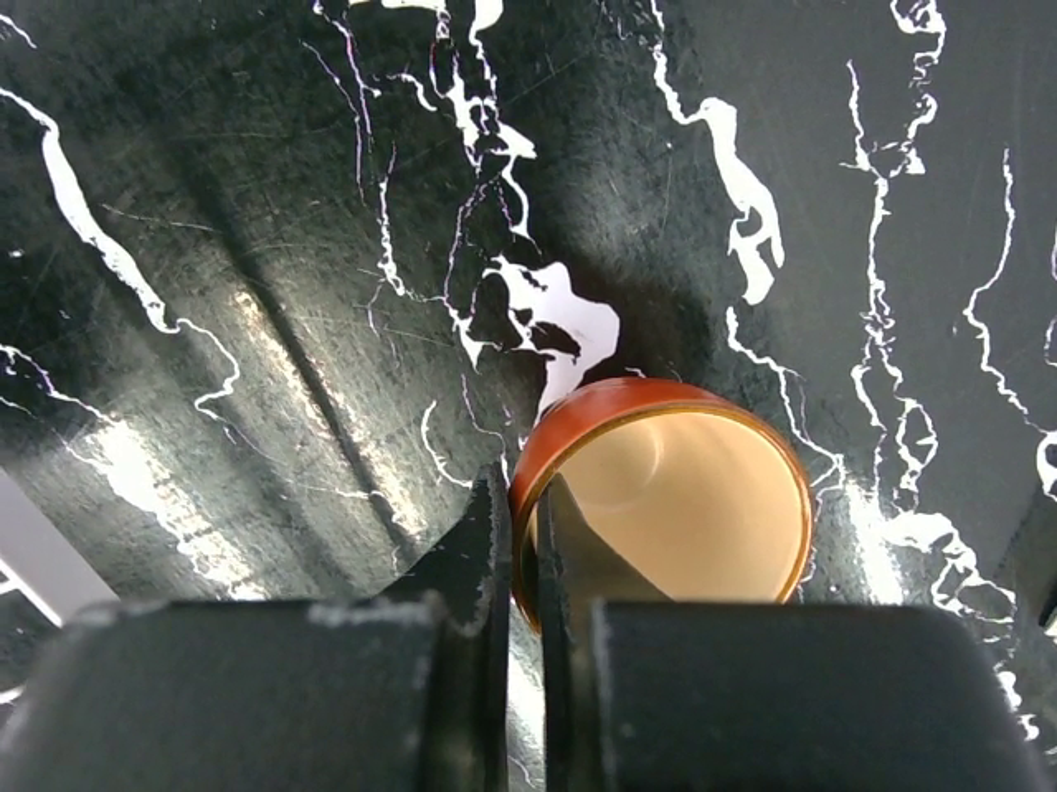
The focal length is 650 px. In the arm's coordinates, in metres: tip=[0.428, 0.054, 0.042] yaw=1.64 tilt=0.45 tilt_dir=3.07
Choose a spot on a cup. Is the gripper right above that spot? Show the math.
Cup: pixel (681, 479)
Spot straight below the gripper: (520, 422)
Offset right in the picture ≈ 0.041 m
Offset up in the picture ≈ -0.010 m
Picture right, in the arm's axes = (cos(yaw), sin(yaw)) = (cos(1.64), sin(1.64)) = (-0.069, 0.998)
Picture up, in the arm's axes = (-sin(yaw), cos(yaw)) = (-0.998, -0.069)
Move = offset right * picture right + offset up * picture up = 0.041 * (-0.069, 0.998) + (-0.010) * (-0.998, -0.069) = (0.007, 0.042) m
Goal = tip + move = (0.428, 0.054) + (0.007, 0.042) = (0.435, 0.096) m
Distance to move = sqrt(0.007^2 + 0.042^2) = 0.043 m
Lined up (within 0.02 m)? 0.043 >= 0.02, so no
